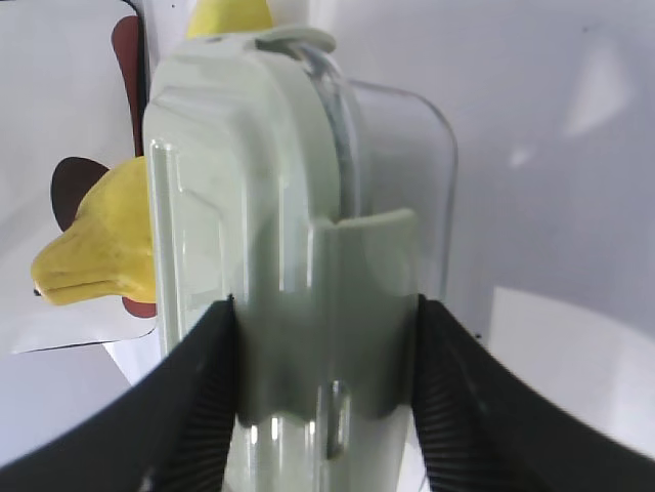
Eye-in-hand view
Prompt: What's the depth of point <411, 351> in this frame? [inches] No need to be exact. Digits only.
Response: 4

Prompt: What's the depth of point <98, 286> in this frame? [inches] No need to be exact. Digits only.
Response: 10

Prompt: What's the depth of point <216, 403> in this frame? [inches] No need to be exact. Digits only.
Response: 4

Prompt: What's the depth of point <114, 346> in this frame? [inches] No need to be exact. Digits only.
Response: 23

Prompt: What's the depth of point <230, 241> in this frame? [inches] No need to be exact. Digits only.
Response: 4

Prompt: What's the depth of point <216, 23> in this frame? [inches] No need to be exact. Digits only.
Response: 7

